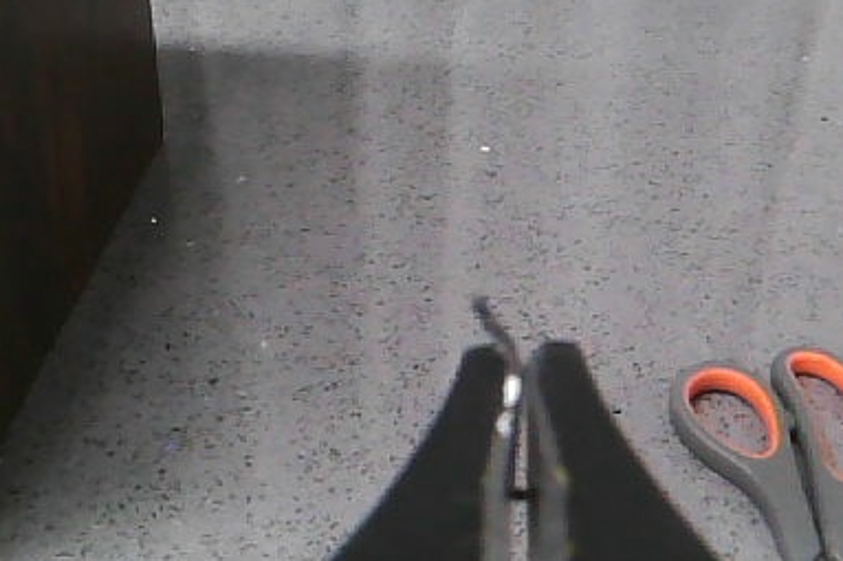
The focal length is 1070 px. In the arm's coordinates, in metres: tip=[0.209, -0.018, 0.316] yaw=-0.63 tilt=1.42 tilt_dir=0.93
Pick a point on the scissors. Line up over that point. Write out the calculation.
Scissors: pixel (817, 507)
Spot straight below the gripper: below the image
Offset right in the image ≈ 0.098 m
Offset up in the image ≈ 0.158 m
Image right, in the arm's axes = (cos(yaw), sin(yaw)) = (cos(-0.63), sin(-0.63)) = (0.808, -0.589)
Image up, in the arm's axes = (-sin(yaw), cos(yaw)) = (0.589, 0.808)
Move = offset right · image right + offset up · image up = 0.098 · (0.808, -0.589) + 0.158 · (0.589, 0.808) = (0.172, 0.070) m
New position = tip + move = (0.209, -0.018) + (0.172, 0.070) = (0.381, 0.052) m
Length of the move = √(0.172² + 0.070²) = 0.186 m
Lined up to begin with (within 0.02 m)? 0.186 ≥ 0.02, so no
